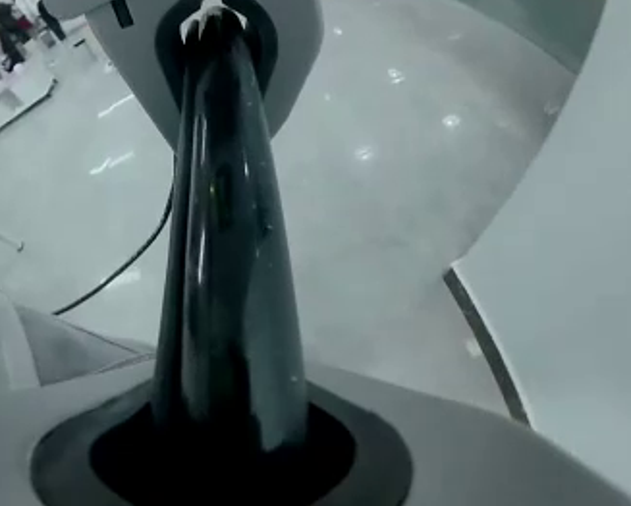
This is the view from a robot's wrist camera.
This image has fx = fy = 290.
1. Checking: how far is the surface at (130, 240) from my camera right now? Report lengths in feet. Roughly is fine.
~4 feet.
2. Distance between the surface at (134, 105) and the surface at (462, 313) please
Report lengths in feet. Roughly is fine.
~8 feet.
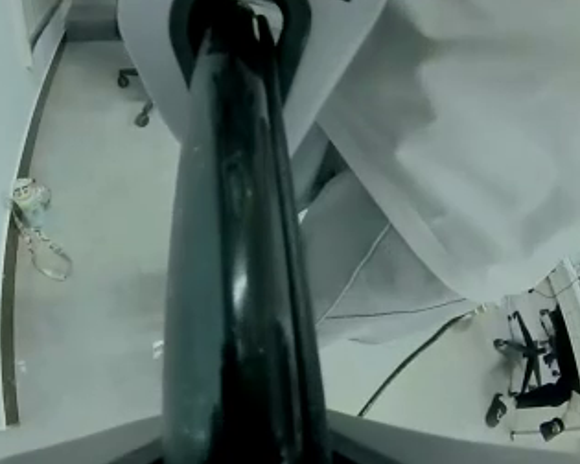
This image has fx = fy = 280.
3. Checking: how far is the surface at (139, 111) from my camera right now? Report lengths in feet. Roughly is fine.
~4 feet.
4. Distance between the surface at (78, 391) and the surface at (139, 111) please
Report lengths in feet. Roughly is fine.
~4 feet.
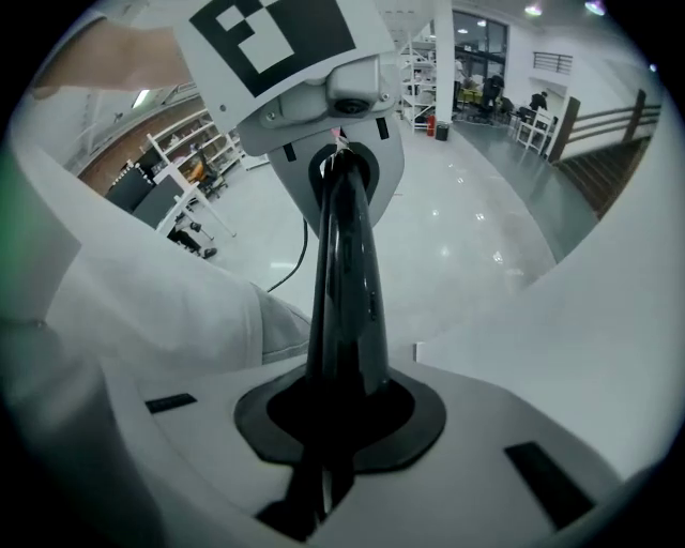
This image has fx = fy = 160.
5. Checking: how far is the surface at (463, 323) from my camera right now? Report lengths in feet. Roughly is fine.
~3 feet.
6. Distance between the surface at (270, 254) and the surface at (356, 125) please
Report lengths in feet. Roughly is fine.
~5 feet.
